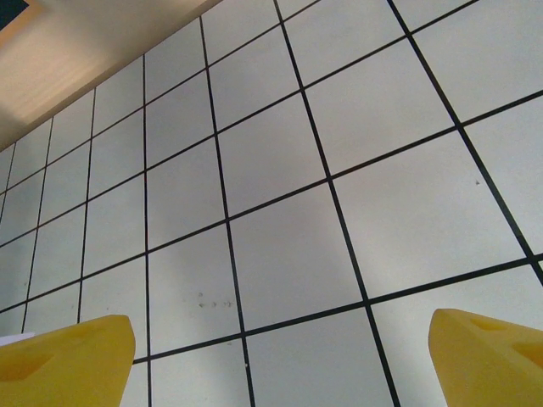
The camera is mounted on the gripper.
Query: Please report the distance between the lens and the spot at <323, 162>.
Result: 28.0 cm
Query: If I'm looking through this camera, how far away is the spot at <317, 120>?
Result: 29.6 cm
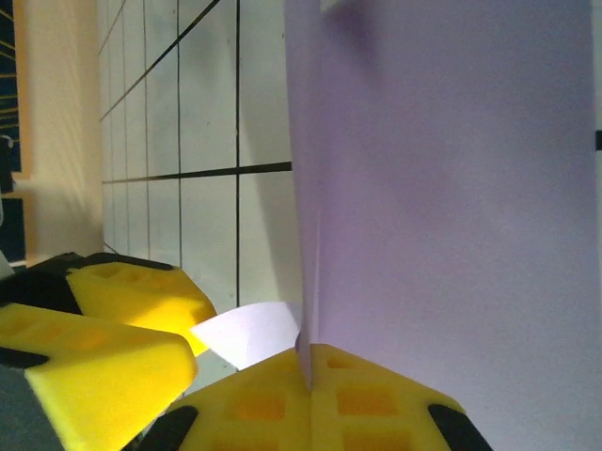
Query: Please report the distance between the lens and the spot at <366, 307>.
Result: 12.7 cm
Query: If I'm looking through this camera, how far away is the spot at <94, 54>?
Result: 61.4 cm
